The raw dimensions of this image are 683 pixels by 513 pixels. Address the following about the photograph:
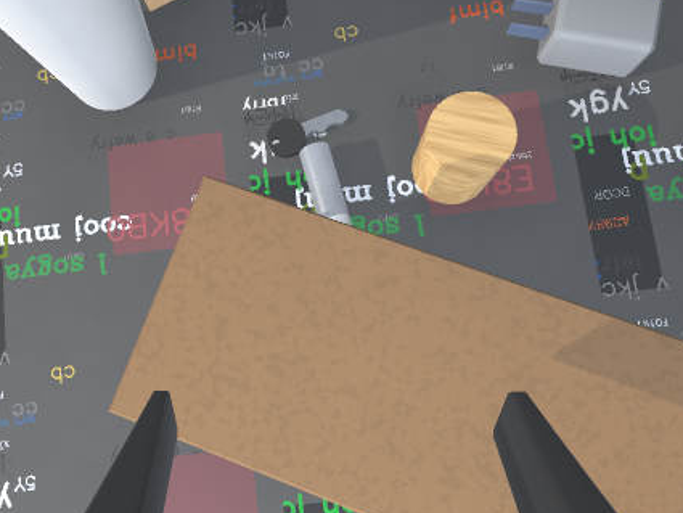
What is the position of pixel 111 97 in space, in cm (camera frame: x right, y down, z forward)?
(-11.1, -7.6, 26.4)

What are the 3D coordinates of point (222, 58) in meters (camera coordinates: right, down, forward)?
(-0.061, -0.099, 0.285)

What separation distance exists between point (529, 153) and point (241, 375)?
0.184 metres

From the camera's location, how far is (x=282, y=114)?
279mm

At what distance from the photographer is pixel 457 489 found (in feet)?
0.527

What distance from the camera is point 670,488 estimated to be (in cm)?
16.4

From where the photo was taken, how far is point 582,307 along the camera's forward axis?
0.175m

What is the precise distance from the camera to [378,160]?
276mm

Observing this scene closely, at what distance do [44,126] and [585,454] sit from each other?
0.276 metres

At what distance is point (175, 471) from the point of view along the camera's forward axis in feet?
0.780

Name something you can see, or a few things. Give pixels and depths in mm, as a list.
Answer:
- box (426, 380): 168 mm
- battery (323, 182): 257 mm
- cup (60, 4): 194 mm
- plug (593, 28): 267 mm
- key (299, 132): 274 mm
- cylinder (463, 147): 240 mm

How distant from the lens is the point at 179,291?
17.1 cm

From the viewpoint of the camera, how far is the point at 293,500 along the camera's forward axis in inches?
9.34

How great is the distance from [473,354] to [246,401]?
70mm

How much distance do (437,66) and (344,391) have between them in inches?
7.32
